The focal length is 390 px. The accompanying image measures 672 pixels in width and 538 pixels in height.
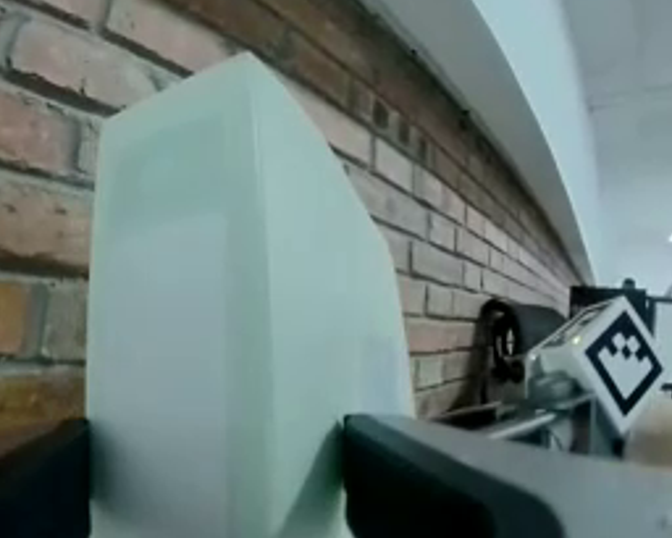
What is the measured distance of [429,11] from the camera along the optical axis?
0.450 m

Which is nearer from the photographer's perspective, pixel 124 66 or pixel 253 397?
pixel 253 397

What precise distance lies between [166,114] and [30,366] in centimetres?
21.2

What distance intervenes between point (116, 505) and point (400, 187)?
547mm

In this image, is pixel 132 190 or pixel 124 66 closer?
pixel 132 190

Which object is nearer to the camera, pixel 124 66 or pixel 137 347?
pixel 137 347

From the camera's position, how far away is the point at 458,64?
565mm

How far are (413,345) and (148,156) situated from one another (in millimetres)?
585

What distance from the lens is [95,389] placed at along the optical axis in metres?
0.076

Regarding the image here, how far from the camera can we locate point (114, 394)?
0.074m

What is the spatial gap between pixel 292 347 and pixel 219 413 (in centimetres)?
1.8

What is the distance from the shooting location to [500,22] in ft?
1.645

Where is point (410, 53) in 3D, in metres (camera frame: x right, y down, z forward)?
(0.136, -0.339, 0.603)

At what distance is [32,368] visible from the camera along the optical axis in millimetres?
196

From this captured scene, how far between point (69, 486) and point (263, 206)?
0.226 ft

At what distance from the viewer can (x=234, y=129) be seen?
75 millimetres

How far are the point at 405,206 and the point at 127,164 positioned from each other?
533mm

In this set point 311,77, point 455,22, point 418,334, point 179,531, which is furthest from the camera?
point 418,334

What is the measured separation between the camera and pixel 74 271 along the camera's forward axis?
0.708ft

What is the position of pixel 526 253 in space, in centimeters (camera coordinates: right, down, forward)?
(62.2, -4.1, 132.0)

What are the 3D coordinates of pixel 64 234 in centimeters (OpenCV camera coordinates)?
(-16.8, -1.8, 20.8)

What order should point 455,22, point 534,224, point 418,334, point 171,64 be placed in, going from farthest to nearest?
1. point 534,224
2. point 418,334
3. point 455,22
4. point 171,64

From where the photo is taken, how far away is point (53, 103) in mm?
194
